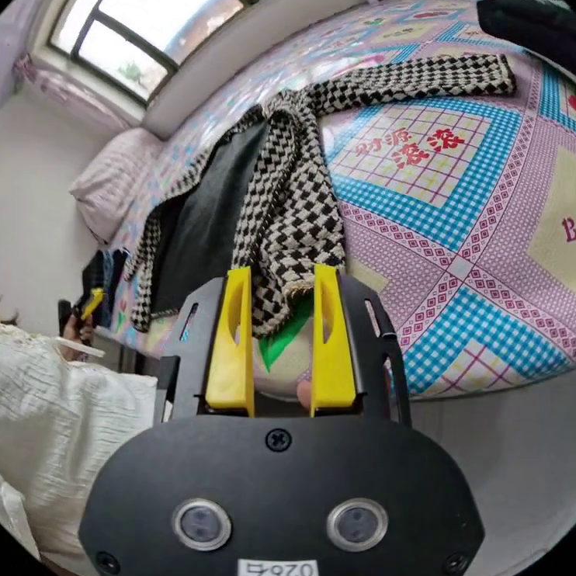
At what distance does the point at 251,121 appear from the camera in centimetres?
51.9

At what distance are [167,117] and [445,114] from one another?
2.461 m

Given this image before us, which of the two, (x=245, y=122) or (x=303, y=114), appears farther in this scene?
(x=245, y=122)

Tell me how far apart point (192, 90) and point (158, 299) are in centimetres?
207.1

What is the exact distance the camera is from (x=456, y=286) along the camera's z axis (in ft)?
0.552

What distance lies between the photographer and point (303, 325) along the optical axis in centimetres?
25.5

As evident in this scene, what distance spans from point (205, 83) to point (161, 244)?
187.1cm

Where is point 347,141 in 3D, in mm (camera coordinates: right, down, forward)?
(94, -227, 288)

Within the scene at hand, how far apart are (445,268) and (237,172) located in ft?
1.414

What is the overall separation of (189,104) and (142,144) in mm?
636

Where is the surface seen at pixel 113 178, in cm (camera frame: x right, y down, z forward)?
(-162.8, -98.9, 148.4)

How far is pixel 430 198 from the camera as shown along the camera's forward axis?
0.196m

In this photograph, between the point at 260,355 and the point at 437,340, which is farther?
the point at 260,355

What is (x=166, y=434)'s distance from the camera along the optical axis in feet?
0.150

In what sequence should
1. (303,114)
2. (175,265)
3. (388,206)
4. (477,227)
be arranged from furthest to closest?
(175,265), (303,114), (388,206), (477,227)

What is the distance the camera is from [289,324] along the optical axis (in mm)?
267

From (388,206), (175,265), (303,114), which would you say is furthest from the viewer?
(175,265)

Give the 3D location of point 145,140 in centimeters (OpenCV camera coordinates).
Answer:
(-148.2, -150.8, 165.0)

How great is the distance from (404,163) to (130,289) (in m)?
0.929

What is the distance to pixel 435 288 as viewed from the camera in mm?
180

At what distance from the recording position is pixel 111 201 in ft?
4.984

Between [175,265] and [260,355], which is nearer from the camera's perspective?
[260,355]

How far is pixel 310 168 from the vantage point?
0.939 ft
